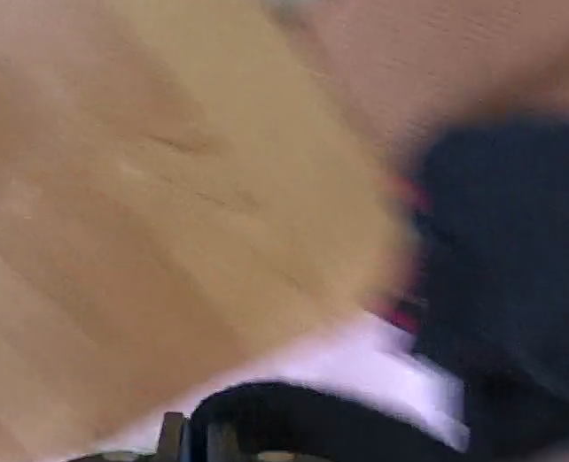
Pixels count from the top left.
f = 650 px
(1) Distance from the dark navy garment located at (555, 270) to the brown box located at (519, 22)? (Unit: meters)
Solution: approximately 0.174m
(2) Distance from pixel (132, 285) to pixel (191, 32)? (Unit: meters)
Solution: approximately 0.195m
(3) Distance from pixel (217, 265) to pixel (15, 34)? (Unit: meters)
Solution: approximately 0.212m
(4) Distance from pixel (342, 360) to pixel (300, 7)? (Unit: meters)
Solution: approximately 0.242m
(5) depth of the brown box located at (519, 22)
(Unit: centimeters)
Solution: approximately 37.4cm
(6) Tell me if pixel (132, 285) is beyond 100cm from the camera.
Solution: no
